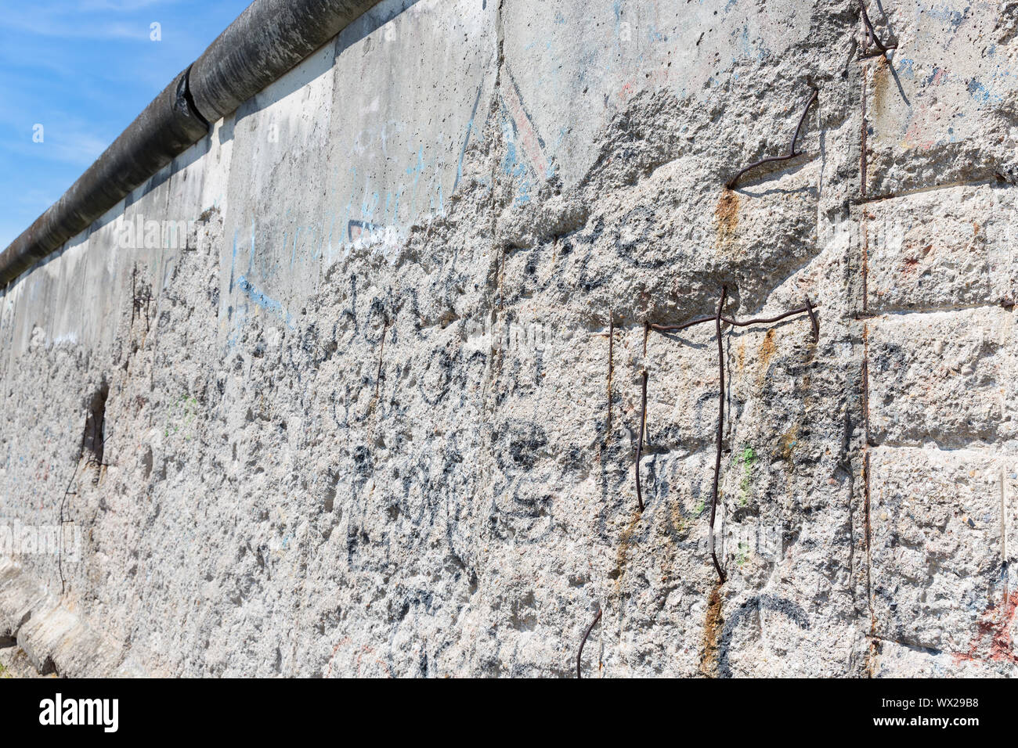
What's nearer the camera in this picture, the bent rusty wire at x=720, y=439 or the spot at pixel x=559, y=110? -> the bent rusty wire at x=720, y=439
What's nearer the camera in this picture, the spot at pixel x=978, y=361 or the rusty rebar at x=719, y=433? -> the spot at pixel x=978, y=361
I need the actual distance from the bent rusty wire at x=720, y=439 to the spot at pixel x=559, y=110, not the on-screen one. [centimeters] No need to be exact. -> 113 cm
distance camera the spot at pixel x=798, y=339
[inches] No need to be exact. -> 106 in
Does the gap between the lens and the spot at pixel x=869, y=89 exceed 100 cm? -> yes
